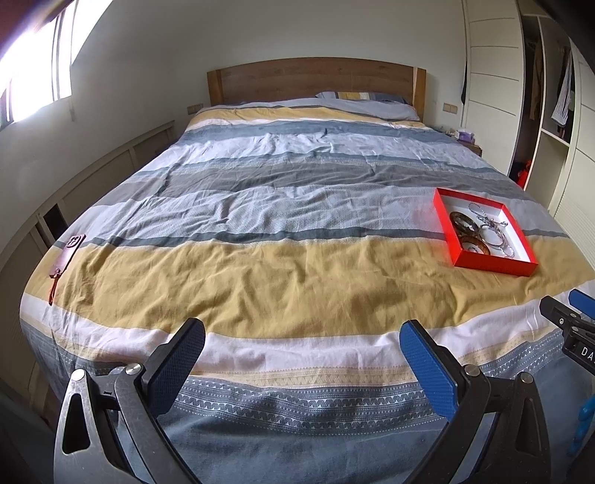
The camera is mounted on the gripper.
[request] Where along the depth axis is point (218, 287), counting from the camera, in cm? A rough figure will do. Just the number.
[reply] 30
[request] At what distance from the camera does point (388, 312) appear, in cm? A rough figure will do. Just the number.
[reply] 26
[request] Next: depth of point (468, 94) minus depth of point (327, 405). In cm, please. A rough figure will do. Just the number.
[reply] 115
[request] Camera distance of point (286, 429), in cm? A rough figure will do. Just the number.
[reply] 16
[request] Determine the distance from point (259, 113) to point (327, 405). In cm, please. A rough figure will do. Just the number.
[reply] 159
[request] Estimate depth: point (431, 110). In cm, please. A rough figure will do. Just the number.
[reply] 157
